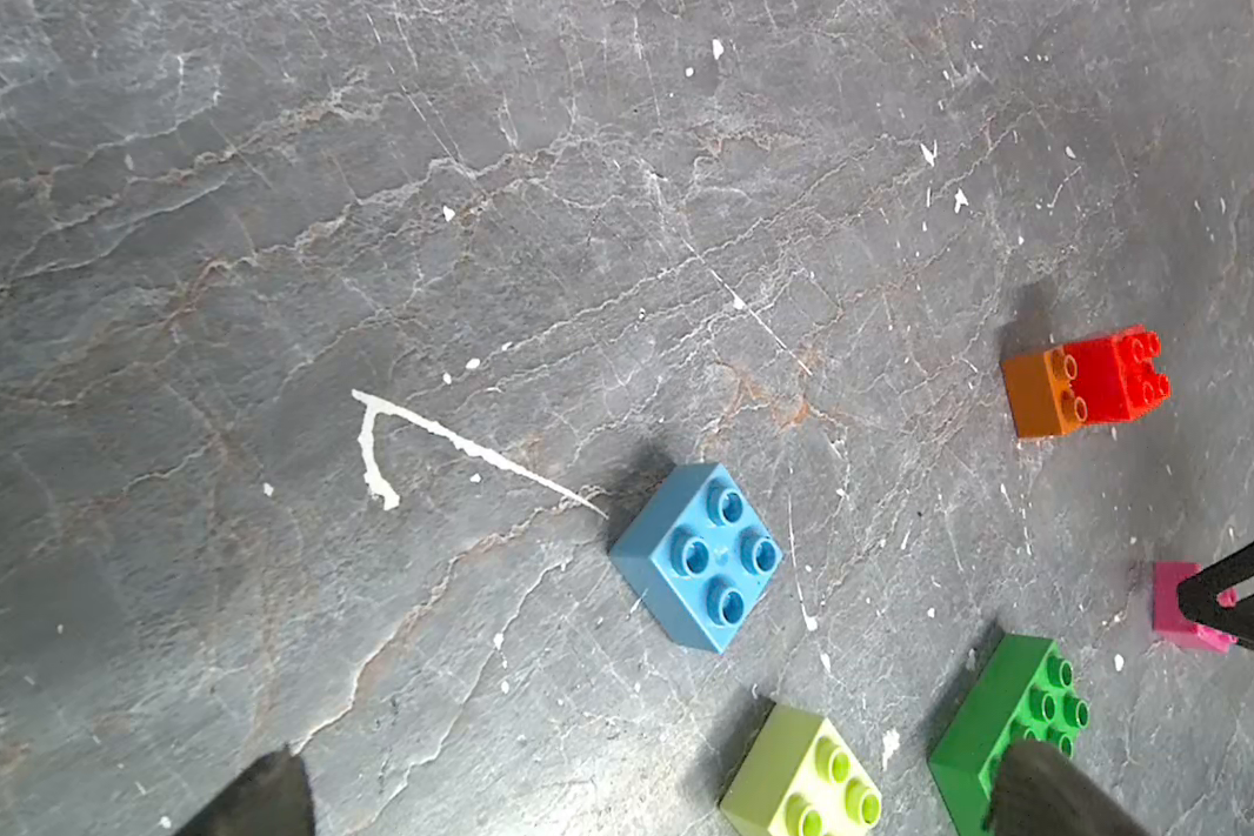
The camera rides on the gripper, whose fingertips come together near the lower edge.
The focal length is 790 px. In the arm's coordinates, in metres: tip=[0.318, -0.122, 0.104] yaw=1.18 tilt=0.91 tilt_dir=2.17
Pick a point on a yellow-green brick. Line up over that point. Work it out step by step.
Yellow-green brick: pixel (802, 804)
Where the gripper would land: (407, 705)
Gap right in the image ~ 0.098 m
Gap up in the image ~ -0.028 m
Image right, in the arm's axes = (cos(yaw), sin(yaw)) = (cos(1.18), sin(1.18)) = (0.381, 0.925)
Image up, in the arm's axes = (-sin(yaw), cos(yaw)) = (-0.925, 0.381)
Move = gap right * image right + gap up * image up = 0.098 * (0.381, 0.925) + (-0.028) * (-0.925, 0.381) = (0.063, 0.080) m
Goal = tip + move = (0.318, -0.122) + (0.063, 0.080) = (0.381, -0.042) m
Distance to move = sqrt(0.063**2 + 0.080**2) = 0.102 m
Lined up already (within 0.02 m)? 0.102 >= 0.02, so no
